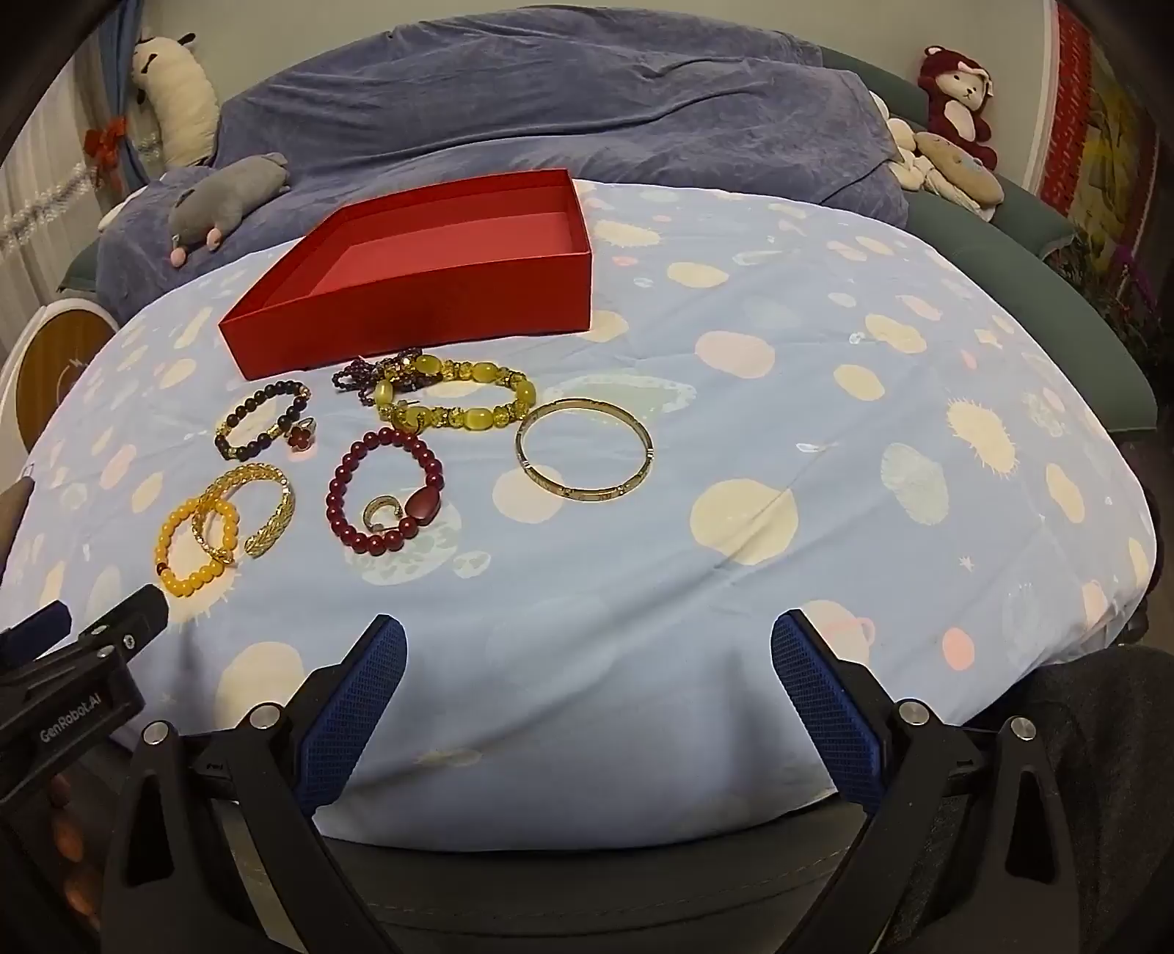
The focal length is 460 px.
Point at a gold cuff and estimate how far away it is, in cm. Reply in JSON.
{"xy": [633, 481], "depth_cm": 18.5}
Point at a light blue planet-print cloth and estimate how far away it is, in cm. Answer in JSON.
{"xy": [874, 455], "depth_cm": 19.2}
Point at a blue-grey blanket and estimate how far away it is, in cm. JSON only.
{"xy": [625, 104], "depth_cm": 91.9}
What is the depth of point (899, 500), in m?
0.175
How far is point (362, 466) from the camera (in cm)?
19.3
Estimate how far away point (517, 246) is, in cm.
33.6
